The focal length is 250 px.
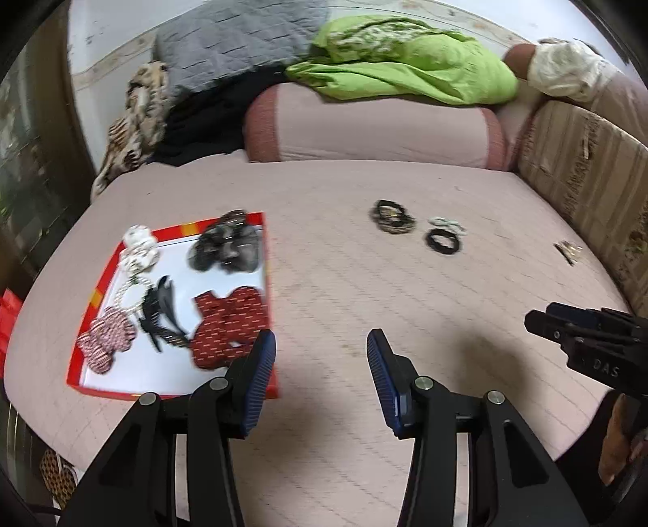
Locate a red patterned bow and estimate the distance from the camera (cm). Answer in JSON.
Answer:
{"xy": [229, 324], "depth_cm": 21.6}

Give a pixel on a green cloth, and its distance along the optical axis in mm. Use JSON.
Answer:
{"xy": [405, 65], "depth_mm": 475}

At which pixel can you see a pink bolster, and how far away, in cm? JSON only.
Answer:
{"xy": [373, 126], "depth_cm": 56.6}

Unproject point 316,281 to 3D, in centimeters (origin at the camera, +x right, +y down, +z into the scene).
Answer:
(-0.8, 1.2, 30.4)

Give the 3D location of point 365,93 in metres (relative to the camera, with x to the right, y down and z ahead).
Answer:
(0.110, -0.456, 0.514)

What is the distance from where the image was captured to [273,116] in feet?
1.826

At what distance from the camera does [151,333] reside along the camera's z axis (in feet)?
0.690

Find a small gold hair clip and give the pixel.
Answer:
(569, 251)

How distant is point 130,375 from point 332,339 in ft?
0.757

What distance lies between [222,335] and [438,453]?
0.203m

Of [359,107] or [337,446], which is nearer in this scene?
[337,446]

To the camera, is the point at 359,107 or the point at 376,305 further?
the point at 359,107

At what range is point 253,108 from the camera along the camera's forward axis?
1.853 ft

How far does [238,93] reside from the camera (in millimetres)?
545

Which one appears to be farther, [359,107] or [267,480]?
[359,107]

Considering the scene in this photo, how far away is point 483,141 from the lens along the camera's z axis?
56.6cm

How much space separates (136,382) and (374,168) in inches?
23.65

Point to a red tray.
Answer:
[97,292]

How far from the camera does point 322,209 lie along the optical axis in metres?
0.417

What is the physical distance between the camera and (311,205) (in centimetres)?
42.6

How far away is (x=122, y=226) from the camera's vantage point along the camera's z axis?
0.411m

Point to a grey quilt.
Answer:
(235, 45)

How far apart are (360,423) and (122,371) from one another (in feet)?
0.849
